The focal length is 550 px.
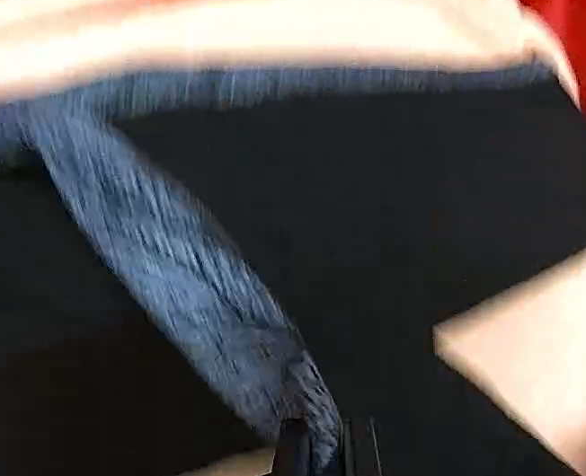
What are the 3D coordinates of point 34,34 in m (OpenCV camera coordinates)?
(-0.132, -0.105, 0.248)

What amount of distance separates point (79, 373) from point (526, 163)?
0.886ft

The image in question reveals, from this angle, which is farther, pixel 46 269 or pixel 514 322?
pixel 514 322

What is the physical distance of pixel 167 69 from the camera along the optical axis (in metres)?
0.260

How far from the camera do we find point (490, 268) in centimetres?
28.3

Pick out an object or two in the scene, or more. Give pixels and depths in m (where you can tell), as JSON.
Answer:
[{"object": "patterned band", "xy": [189, 253]}, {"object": "peach sheet", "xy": [575, 361], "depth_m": 0.286}]

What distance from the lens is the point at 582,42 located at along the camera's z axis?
1.117 feet

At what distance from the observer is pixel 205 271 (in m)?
0.182

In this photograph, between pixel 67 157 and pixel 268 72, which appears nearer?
pixel 67 157

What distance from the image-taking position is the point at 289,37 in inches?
11.60

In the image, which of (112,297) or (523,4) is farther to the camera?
(523,4)

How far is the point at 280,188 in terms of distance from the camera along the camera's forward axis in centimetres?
25.6

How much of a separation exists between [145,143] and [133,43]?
6.4cm

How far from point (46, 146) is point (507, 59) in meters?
0.291

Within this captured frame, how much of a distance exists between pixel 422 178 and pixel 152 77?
14.7 cm

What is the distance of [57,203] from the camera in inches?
8.56

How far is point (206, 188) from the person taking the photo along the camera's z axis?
24.4 centimetres

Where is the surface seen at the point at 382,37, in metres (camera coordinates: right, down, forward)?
(0.052, -0.121, 0.316)
